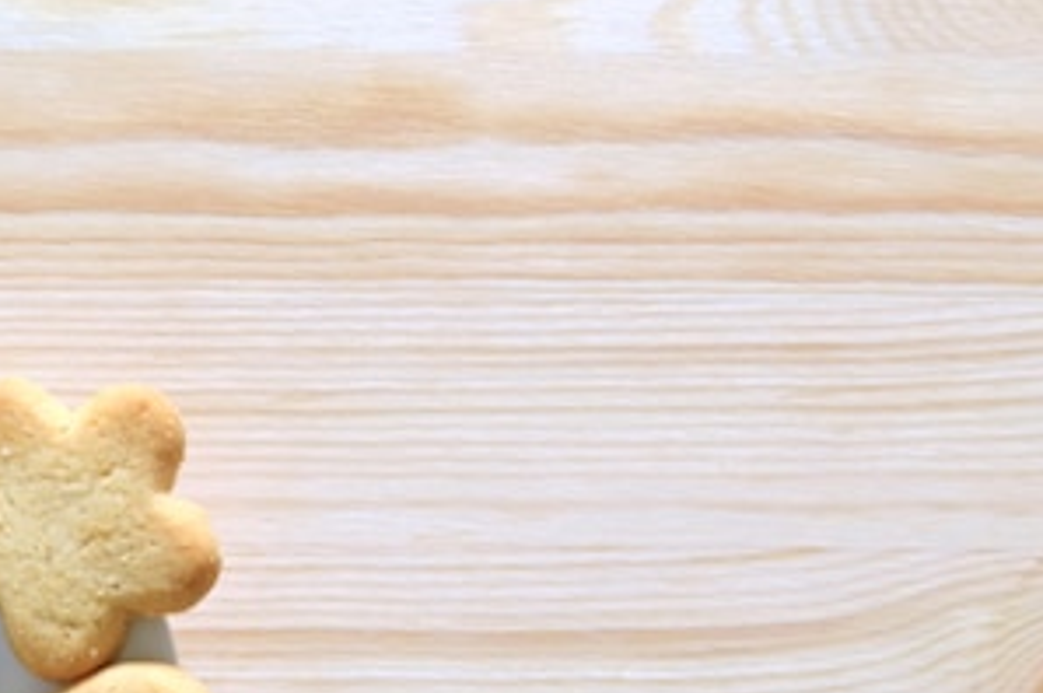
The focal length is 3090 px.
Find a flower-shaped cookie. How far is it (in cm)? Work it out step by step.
Location: (68, 523)
Opposite edges: (19, 379), (113, 656)
Span in the image = √((113 - 19)² + (656 - 379)²) = 293 px
Physical span ≈ 5.1 cm
Depth = focal length × physical span / span in the image = 3090 × 5.1 / 293 = 53.8 cm
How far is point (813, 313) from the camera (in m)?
0.605
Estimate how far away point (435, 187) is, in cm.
60.2
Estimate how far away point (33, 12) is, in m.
0.602
